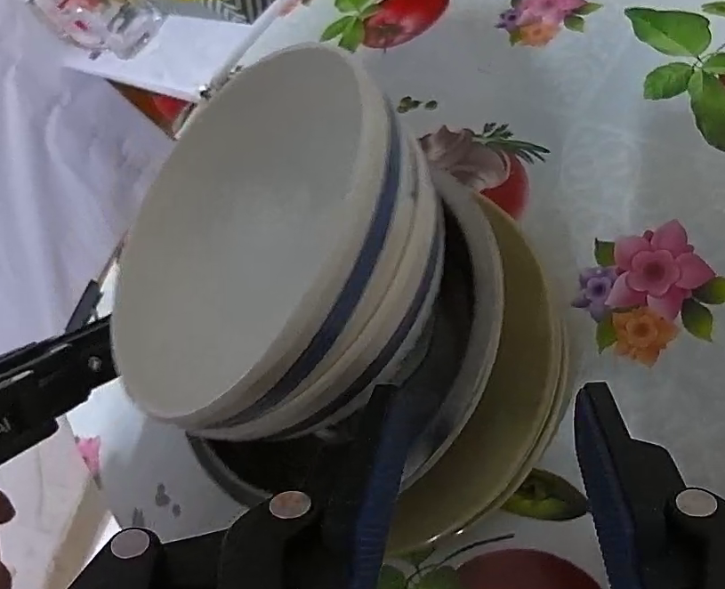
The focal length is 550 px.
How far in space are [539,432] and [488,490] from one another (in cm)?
2.4

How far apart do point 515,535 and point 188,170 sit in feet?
0.543

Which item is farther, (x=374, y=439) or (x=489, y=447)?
(x=489, y=447)

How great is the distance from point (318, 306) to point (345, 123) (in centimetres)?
4.5

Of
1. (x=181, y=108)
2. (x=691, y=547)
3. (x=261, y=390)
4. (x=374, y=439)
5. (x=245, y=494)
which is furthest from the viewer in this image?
(x=181, y=108)

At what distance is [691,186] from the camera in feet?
0.601

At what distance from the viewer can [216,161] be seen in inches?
6.59

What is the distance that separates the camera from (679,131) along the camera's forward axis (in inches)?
7.65

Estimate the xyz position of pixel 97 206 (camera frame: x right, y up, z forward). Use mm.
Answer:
(-588, 175, 1088)

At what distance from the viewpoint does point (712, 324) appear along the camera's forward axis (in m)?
0.161

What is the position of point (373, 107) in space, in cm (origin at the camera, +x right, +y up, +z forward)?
(0.1, 4.0, 11.4)

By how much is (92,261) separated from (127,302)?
1.101 metres

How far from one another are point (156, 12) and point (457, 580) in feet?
2.300

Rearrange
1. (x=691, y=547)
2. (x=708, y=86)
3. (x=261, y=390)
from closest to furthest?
(x=691, y=547), (x=261, y=390), (x=708, y=86)

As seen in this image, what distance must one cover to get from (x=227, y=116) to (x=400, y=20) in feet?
0.701

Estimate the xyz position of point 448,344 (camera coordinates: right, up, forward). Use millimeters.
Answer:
(23, -13, 144)

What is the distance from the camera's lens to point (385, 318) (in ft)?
0.390

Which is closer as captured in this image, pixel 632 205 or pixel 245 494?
pixel 245 494

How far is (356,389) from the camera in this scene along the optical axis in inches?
5.05

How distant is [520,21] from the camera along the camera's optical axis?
27.1 centimetres

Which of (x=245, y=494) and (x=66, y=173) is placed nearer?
(x=245, y=494)

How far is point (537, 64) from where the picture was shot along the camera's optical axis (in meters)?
0.251

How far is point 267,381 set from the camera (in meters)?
0.117
